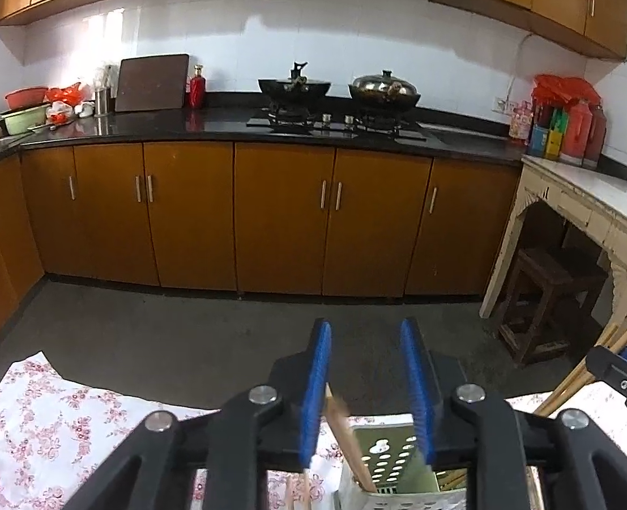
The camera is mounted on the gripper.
Prompt: Which is at less depth: point 81,266 or point 429,357?
Response: point 429,357

Prompt: Compute the depth of point 132,350 in camera coordinates.
Response: approximately 122cm

Prompt: how far away is point 323,353 from the camera in this shot
Response: approximately 11cm

Prompt: Is point 466,409 nearer the camera than point 349,152, or is it the reverse?
Response: point 466,409

Prompt: Work out how far point 466,409 is from point 132,350.
Response: approximately 142cm

